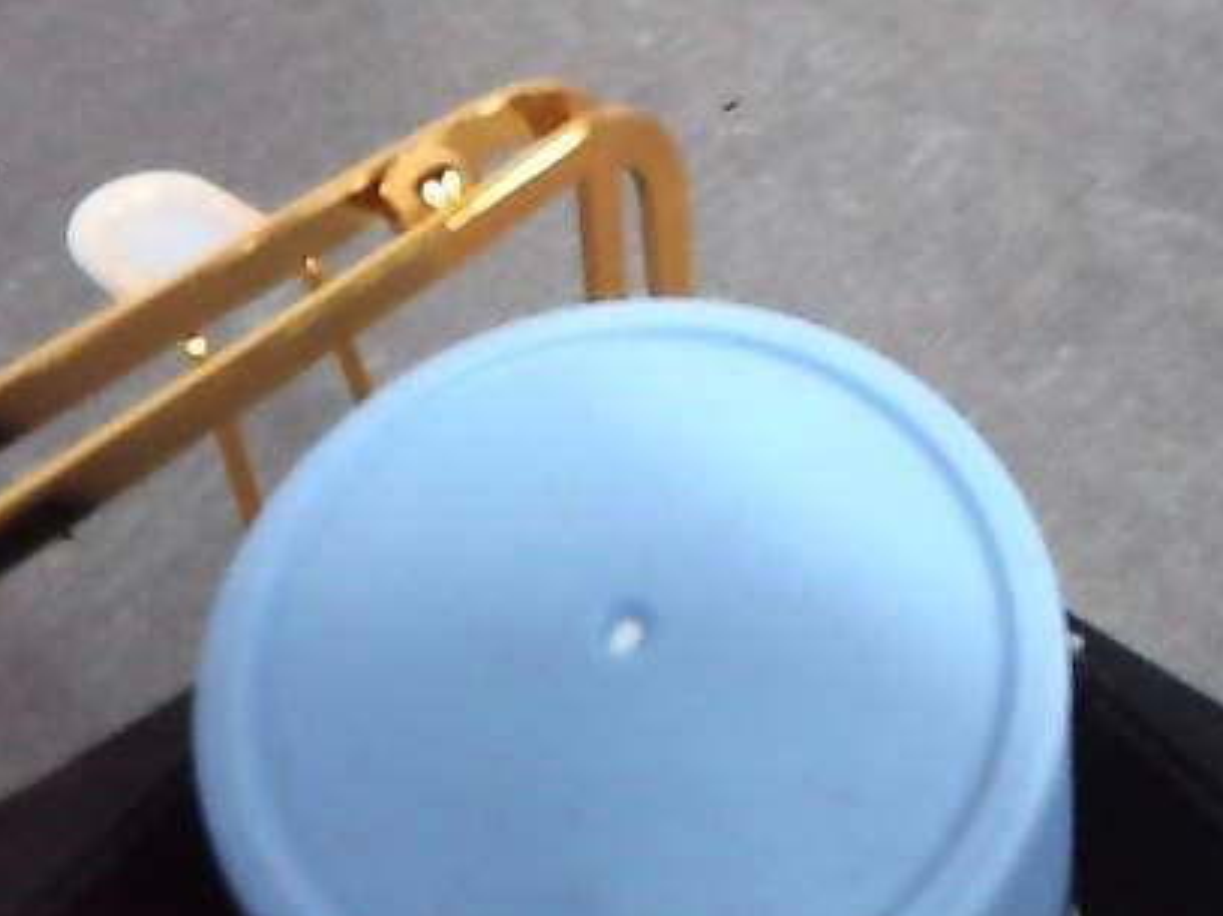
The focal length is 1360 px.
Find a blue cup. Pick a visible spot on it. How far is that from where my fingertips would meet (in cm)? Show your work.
Where the fingertips would meet: at (679, 652), depth ≈ 13.3 cm
Blue cup: at (635, 749), depth ≈ 8.3 cm
Forward = object depth - fingertip depth = 8.3 - 13.3 = -5.0 cm
Right of the fingertips ≈ -0.3 cm
Down from the fingertips ≈ -0.4 cm
Distance = √(forward² + right² + down²) = √((-5.0)² + (-0.3)² + (-0.4)²) = 5.0 cm
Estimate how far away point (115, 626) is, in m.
0.306
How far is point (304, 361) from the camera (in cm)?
11.7
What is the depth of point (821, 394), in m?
0.100
